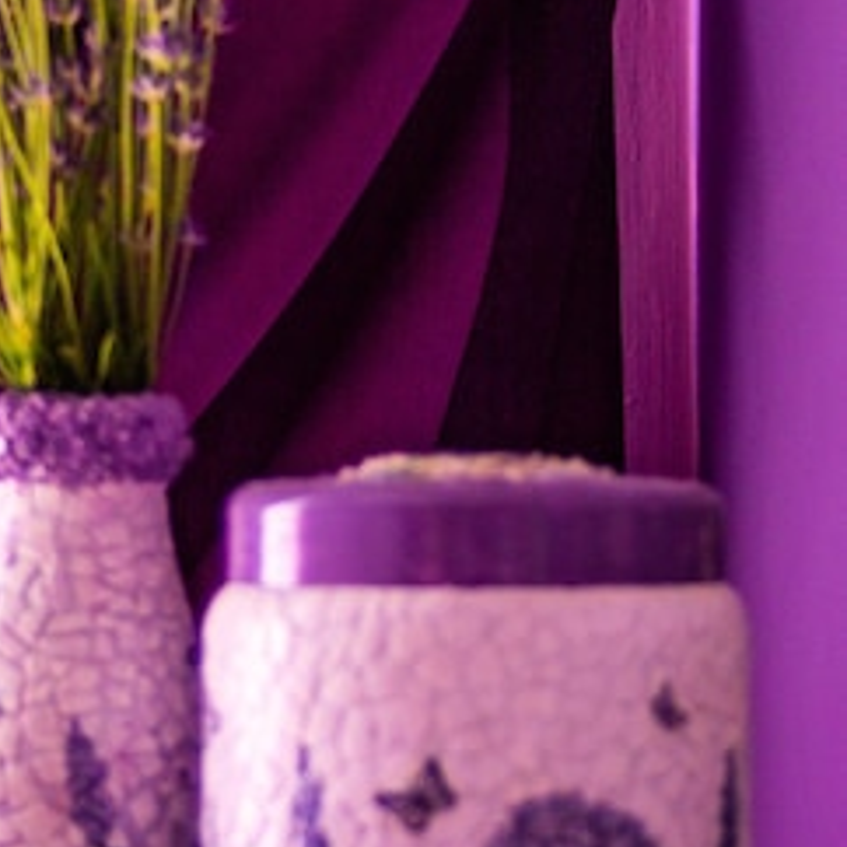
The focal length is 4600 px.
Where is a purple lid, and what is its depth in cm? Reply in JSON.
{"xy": [474, 526], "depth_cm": 104.2}
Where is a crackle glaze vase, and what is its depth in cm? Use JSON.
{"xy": [68, 771], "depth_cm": 112.5}
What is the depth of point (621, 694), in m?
1.04
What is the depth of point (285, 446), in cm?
134.2
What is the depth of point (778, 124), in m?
1.29
